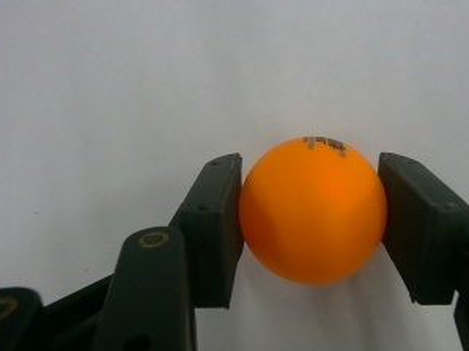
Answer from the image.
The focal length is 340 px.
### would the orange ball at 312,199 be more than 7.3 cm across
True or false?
false

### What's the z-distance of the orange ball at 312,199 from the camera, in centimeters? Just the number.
8.5

